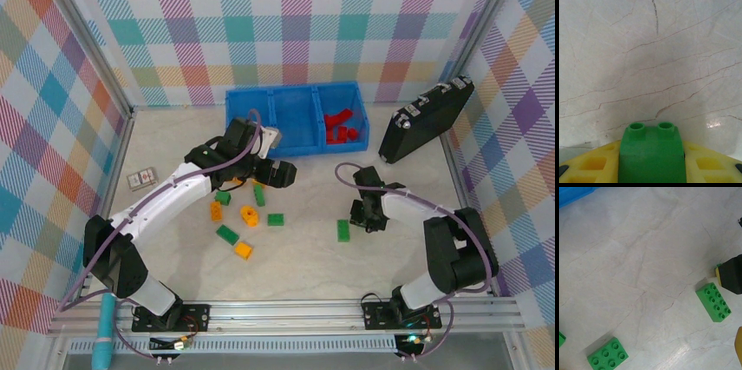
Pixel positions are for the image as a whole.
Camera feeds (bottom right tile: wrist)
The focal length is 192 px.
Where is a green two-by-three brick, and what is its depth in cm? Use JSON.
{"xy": [608, 358], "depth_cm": 26.0}
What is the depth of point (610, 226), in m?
0.328
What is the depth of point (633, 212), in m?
0.349
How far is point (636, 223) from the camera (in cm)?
34.5
